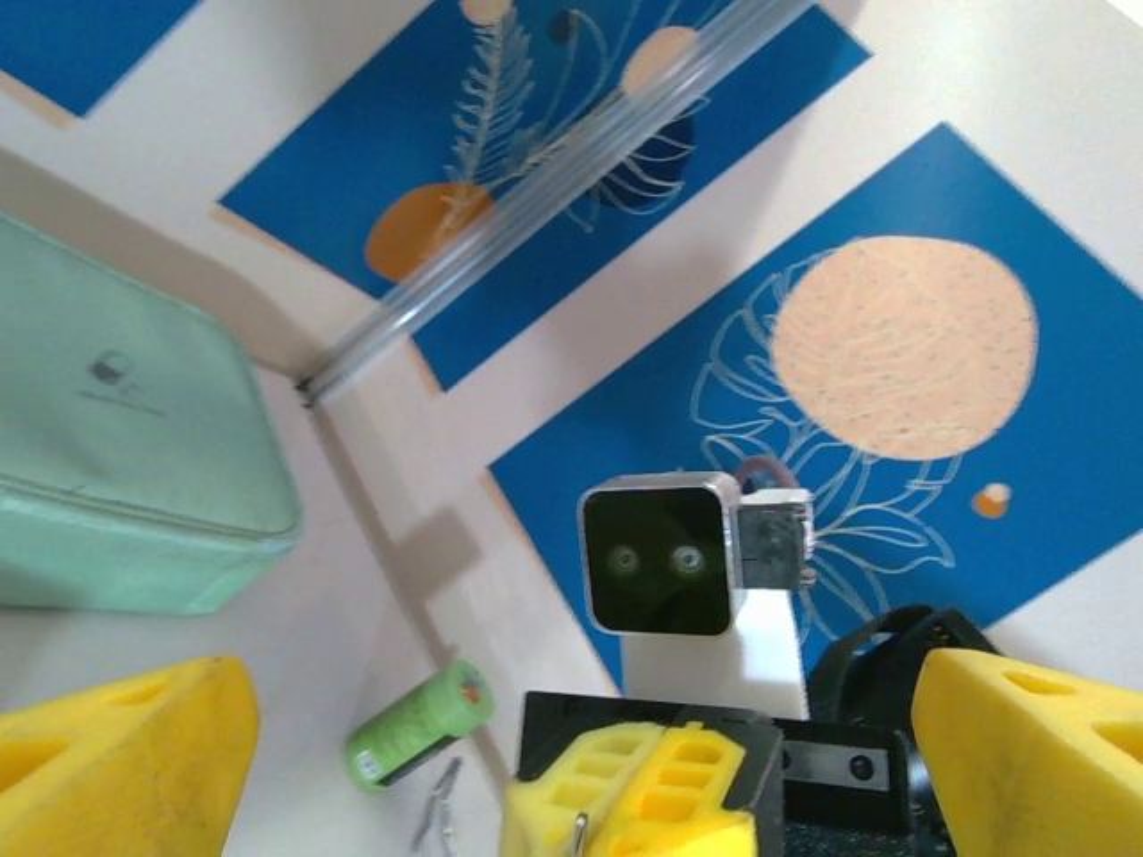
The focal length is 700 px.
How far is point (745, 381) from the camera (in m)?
0.741
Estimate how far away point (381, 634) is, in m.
0.658
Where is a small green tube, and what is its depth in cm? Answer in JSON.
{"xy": [447, 706], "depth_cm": 49.7}
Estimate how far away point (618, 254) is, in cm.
82.0
